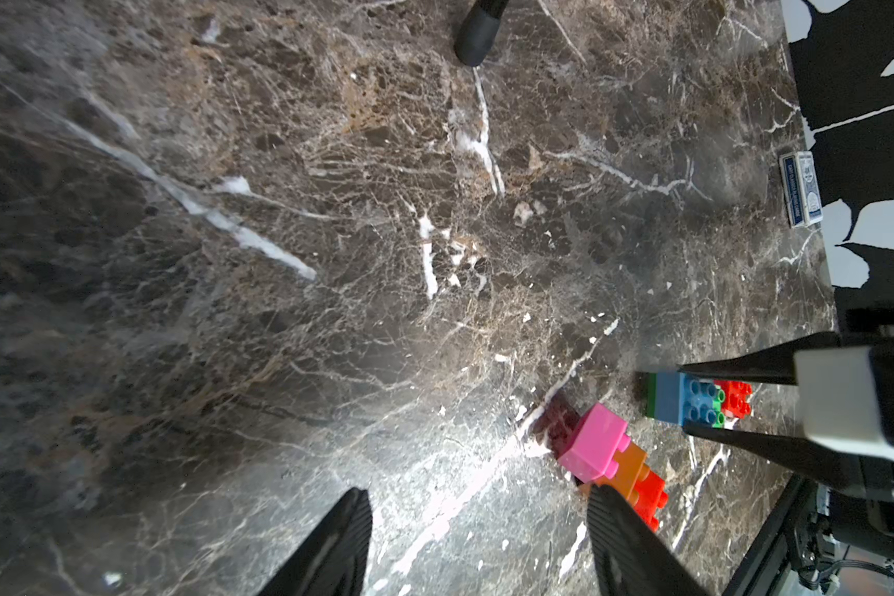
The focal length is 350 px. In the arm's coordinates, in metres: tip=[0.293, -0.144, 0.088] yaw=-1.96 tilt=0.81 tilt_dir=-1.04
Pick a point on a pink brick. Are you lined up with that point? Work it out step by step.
Pink brick: at (599, 436)
Spot straight below the gripper: (385, 444)
Offset right in the image ~ 0.109 m
Offset up in the image ~ -0.004 m
Image right, in the arm's axes = (cos(yaw), sin(yaw)) = (cos(-1.96), sin(-1.96)) = (-0.379, -0.925)
Image up, in the arm's axes = (-sin(yaw), cos(yaw)) = (0.925, -0.379)
Move = offset right * image right + offset up * image up = 0.109 * (-0.379, -0.925) + (-0.004) * (0.925, -0.379) = (-0.045, -0.099) m
Goal = tip + move = (0.293, -0.144) + (-0.045, -0.099) = (0.248, -0.243) m
Distance to move = sqrt((-0.045)**2 + (-0.099)**2) = 0.109 m
Lined up (within 0.02 m)? 0.109 >= 0.02, so no
